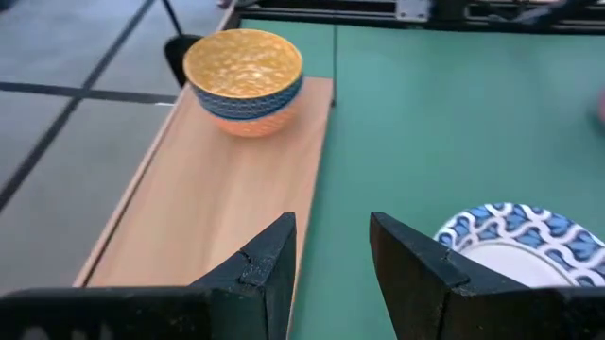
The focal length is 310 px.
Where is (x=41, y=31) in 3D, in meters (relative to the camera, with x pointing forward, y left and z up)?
(2.231, 1.945, 1.040)

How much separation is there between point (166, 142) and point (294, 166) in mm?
167

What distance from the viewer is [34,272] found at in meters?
1.256

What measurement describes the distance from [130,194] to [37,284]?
4.307ft

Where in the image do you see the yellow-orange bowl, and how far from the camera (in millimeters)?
[244,80], 366 millimeters

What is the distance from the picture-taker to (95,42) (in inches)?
83.28

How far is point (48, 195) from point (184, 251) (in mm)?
1599

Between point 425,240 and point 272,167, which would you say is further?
point 272,167

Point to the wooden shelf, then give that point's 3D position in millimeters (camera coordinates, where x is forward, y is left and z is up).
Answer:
[217, 208], at (328, 94, -38)

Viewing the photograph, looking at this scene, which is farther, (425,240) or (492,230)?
(492,230)

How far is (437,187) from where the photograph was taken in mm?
379

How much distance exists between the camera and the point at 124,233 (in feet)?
1.040

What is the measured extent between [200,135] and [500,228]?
35.8 centimetres

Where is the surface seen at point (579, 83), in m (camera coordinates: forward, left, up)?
(0.454, -0.411, 0.134)

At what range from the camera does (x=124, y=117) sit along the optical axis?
1694 mm

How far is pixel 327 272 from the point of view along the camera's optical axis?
0.332 metres

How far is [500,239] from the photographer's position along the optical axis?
0.324 m

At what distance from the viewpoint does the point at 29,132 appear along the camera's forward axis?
5.531 feet
